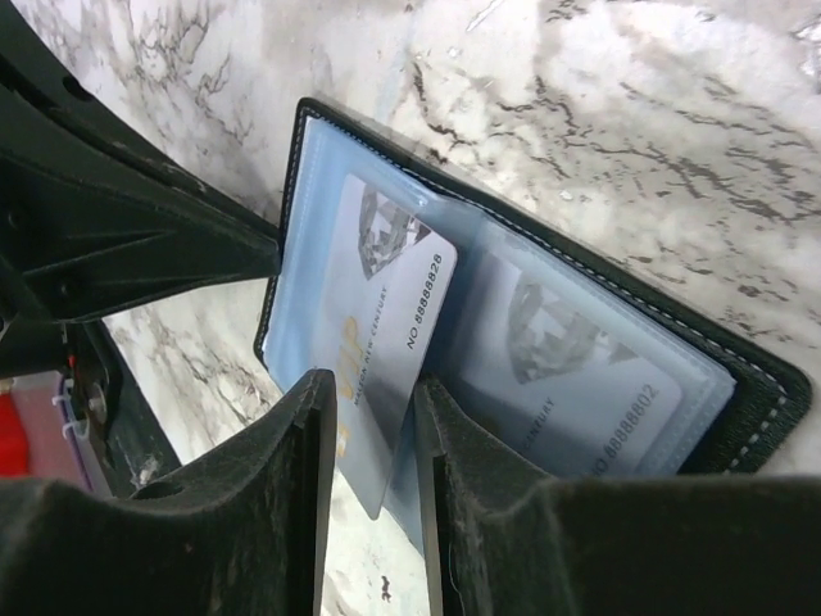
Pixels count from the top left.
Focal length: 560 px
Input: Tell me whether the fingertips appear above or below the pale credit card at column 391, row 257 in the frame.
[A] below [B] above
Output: [A]
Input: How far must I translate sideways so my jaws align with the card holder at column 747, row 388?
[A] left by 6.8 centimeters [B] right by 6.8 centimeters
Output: [B]
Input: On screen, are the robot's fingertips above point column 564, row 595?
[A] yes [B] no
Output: [A]
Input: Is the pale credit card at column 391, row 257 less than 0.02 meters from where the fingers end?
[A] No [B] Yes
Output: [A]
